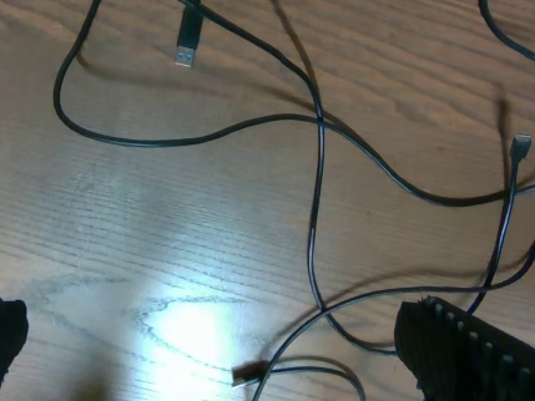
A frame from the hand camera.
Give me the in-plane correction for aiming the gripper at the small plug at 192,19. Tell me briefly.
=> 1.5cm left and 4.6cm up.
What distance along the pointing axis separates the jaws from the small plug at 192,19? Answer in a sentence.
=> The small plug at 192,19 is 24.7cm ahead.
